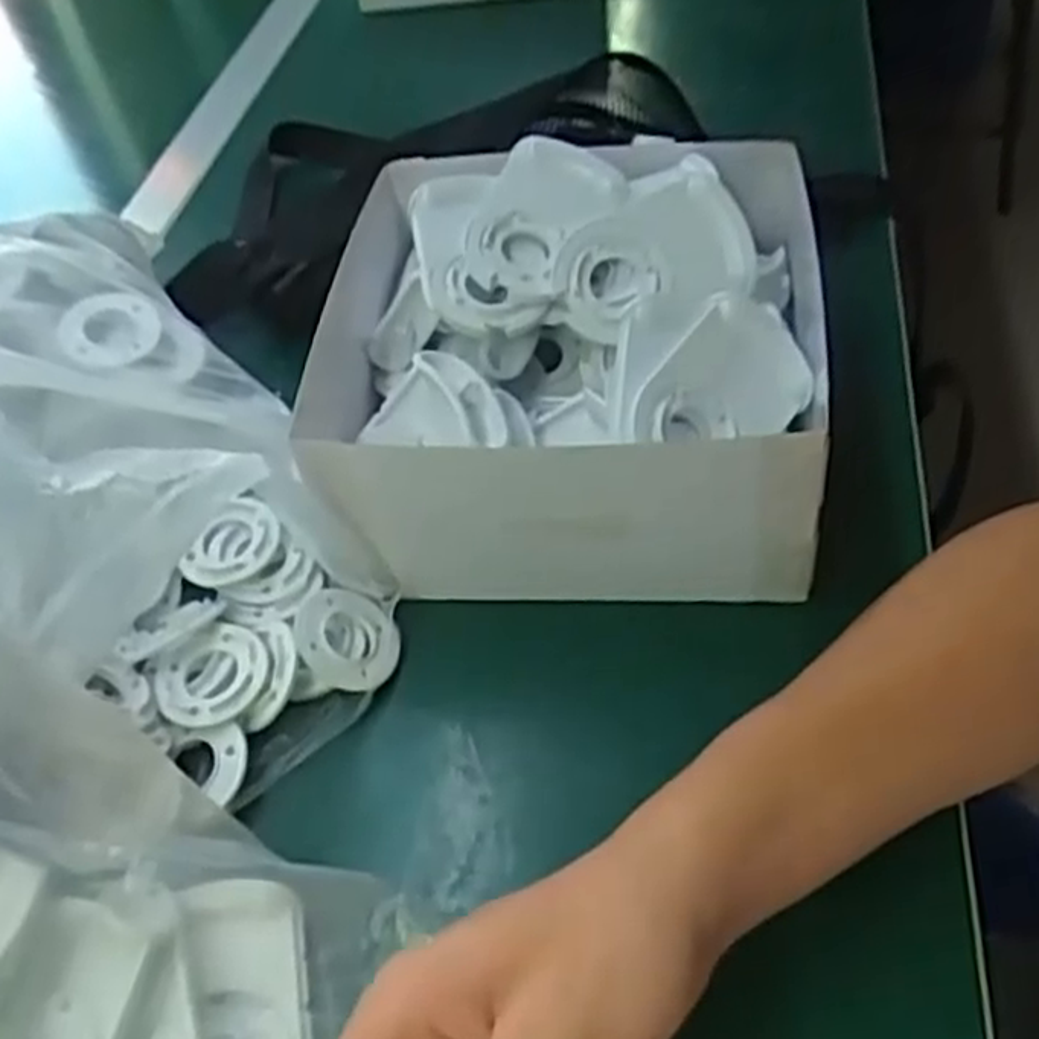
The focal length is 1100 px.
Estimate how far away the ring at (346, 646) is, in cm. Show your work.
Opposite edges: (293, 638), (400, 638)
Actual size ≈ 4.2 cm
Size in the image = 400 − 293 = 107 px
Depth = focal length × actual size ÷ size in the image = 1100 × 4.2 ÷ 107 = 43.2 cm
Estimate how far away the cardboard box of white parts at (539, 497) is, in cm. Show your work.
Opposite edges: (300, 380), (828, 380)
Actual size ≈ 23.1 cm
Size in the image = 828 − 300 = 528 px
Depth = focal length × actual size ÷ size in the image = 1100 × 23.1 ÷ 528 = 48.1 cm
